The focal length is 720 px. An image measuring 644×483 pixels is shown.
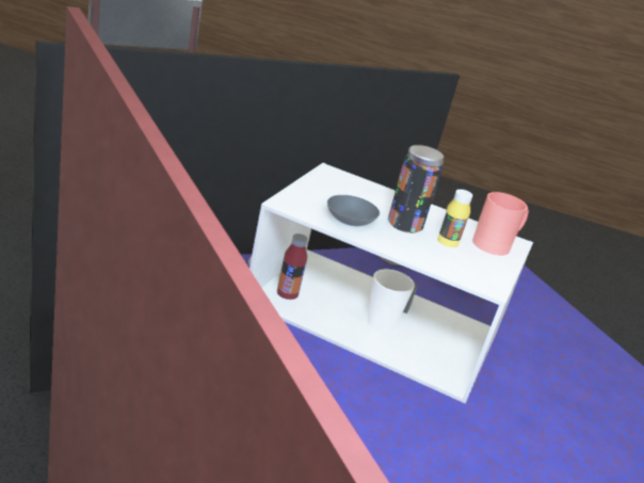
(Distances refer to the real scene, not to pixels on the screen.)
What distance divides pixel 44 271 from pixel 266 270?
0.673 m

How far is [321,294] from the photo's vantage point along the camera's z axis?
4.997 feet

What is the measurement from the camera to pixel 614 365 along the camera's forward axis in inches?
60.55

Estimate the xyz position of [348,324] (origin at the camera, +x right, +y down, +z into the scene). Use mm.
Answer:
(52, 166, 1448)

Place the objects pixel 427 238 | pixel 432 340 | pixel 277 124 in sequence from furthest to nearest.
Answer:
1. pixel 277 124
2. pixel 432 340
3. pixel 427 238

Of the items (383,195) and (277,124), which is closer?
(383,195)

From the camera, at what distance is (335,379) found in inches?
51.33

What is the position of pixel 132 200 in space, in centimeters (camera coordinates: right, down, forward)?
(-22.7, -4.9, 87.0)

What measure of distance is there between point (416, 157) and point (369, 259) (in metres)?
0.461

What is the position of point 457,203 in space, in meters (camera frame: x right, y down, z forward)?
(0.247, -0.070, 1.317)

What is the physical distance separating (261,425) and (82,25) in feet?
2.673

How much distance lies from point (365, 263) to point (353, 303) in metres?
0.191

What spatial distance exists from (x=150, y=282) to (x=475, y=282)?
25.06 inches

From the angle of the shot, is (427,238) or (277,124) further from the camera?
(277,124)

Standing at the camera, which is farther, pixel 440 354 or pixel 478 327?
pixel 478 327

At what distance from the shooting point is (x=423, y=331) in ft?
4.872

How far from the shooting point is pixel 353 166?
2.069 meters

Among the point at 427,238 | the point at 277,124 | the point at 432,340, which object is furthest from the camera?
the point at 277,124

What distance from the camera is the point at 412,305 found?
5.123ft

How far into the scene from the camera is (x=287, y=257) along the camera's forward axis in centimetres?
144.1

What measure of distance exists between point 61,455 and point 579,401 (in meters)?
1.052

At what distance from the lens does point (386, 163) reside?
6.941 feet

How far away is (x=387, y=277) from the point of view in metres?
1.466
